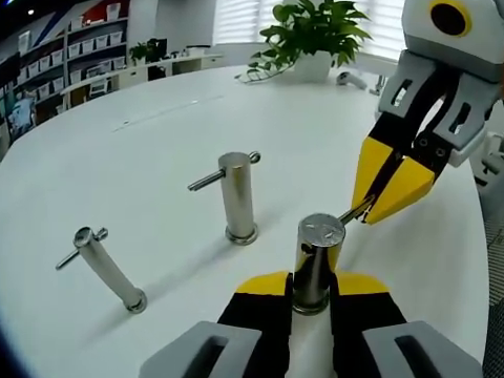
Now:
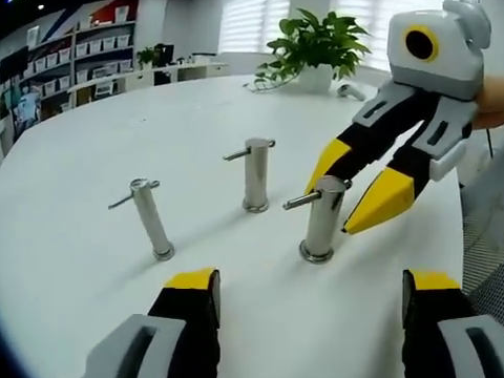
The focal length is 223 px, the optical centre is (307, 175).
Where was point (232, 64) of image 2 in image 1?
[227, 55]
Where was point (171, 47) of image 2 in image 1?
[164, 41]
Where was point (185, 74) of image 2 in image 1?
[180, 67]
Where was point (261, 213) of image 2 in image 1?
[249, 245]
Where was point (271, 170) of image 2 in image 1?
[263, 181]
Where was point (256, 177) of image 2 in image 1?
[238, 202]
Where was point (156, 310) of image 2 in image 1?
on the gripper
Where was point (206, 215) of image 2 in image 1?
[183, 249]
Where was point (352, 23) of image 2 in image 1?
[350, 7]
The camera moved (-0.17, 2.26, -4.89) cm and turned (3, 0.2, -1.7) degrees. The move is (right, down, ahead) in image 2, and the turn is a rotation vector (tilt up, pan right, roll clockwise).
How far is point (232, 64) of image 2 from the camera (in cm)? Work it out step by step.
In image 1: (227, 55)
Lens distortion: too large to triangulate
Estimated depth ~ 348.5 cm
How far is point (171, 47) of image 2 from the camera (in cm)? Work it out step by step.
In image 1: (164, 41)
Lens distortion: too large to triangulate
Estimated depth ~ 269.4 cm
